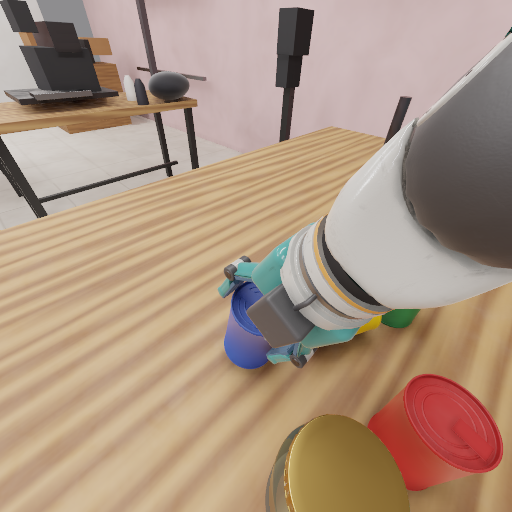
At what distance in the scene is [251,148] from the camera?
3249 millimetres

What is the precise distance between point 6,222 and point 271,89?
275.5 cm

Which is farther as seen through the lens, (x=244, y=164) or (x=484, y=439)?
(x=244, y=164)

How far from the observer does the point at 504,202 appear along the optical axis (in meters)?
0.060

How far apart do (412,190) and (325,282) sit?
55 mm

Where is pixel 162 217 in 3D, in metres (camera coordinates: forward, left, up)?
(0.585, 0.223, 0.092)

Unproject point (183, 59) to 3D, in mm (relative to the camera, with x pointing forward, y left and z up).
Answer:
(3352, 991, 2687)

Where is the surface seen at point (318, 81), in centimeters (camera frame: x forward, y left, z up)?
(229.4, -58.5, 163.3)

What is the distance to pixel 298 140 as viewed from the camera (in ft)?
3.583

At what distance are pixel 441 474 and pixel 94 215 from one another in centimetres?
70.9

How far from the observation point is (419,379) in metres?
0.220

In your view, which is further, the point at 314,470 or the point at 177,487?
the point at 177,487

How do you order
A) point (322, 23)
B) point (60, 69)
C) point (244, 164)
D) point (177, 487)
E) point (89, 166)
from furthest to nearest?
point (89, 166) > point (322, 23) > point (60, 69) > point (244, 164) > point (177, 487)

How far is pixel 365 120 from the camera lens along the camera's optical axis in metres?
2.175

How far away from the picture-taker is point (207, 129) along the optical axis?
12.061 ft

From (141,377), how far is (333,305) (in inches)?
11.26

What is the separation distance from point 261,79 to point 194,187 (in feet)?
8.666

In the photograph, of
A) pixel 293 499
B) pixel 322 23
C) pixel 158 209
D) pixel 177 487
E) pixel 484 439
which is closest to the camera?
pixel 293 499

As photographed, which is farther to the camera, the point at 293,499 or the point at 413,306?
the point at 293,499

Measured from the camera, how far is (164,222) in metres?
0.569

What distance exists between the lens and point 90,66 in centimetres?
154.4

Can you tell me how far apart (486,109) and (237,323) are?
0.734 ft

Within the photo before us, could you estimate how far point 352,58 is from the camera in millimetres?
2030
